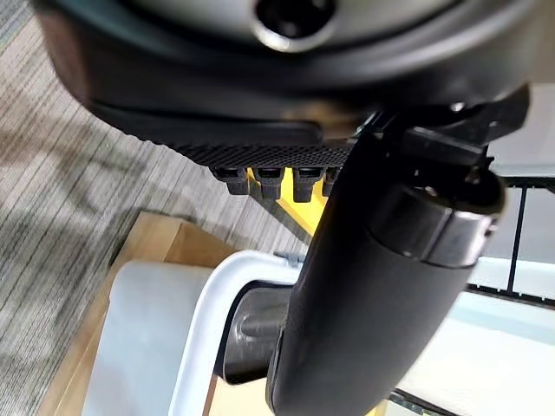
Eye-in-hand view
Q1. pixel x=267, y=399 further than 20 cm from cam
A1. no

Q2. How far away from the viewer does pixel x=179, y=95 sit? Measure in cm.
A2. 5.3 cm

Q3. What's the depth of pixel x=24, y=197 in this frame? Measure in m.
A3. 0.465 m

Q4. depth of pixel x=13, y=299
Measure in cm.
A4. 46.6 cm

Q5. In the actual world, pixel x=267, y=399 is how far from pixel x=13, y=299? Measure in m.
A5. 0.613 m

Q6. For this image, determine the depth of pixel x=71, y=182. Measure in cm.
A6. 51.6 cm

